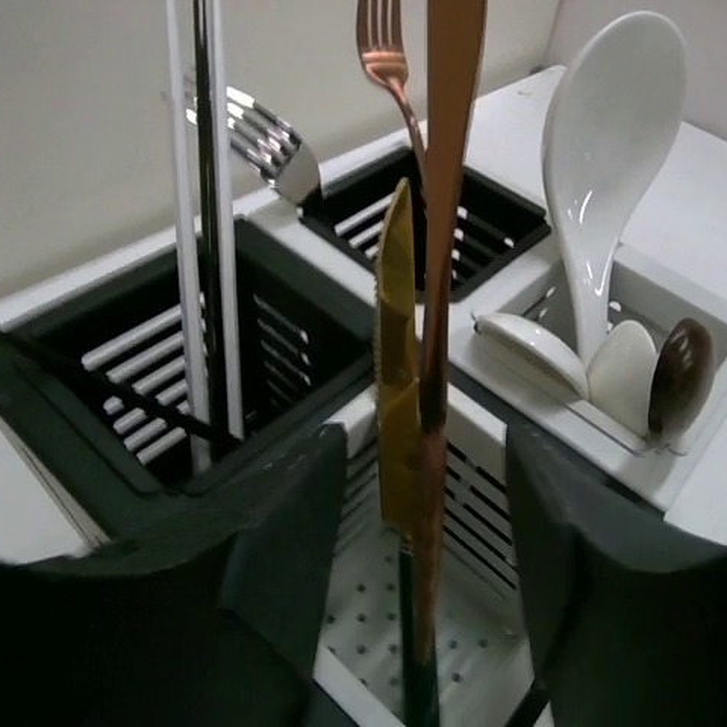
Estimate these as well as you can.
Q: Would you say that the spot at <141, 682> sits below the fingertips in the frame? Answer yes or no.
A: Yes.
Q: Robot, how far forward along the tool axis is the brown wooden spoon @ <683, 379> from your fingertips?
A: About 0.5 inches.
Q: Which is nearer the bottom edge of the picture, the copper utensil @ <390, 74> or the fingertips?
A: The fingertips are nearer the bottom of the picture than the copper utensil @ <390, 74>.
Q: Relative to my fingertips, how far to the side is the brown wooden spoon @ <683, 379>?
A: Just about 2.7 inches right.
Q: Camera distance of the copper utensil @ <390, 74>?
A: Somewhere near 10.5 inches.
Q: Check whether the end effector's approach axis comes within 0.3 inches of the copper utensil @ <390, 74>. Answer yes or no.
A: no
